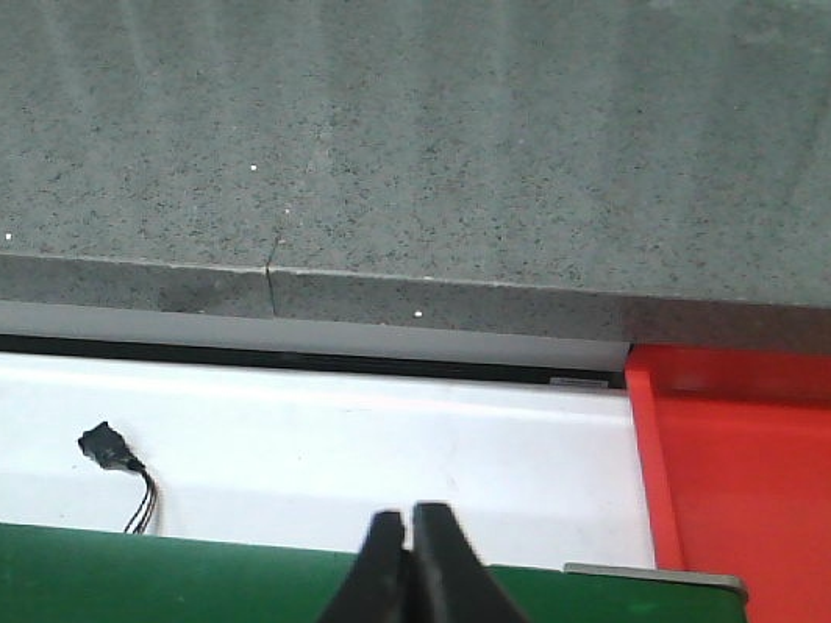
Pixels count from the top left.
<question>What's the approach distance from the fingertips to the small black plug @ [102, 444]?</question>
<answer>32.8cm</answer>
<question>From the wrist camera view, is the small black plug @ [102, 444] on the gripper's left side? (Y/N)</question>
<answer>Y</answer>
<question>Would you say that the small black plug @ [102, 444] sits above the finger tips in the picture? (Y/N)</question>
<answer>Y</answer>
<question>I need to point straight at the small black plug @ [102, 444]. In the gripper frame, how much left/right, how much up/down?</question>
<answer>18.7cm left, 14.4cm down</answer>
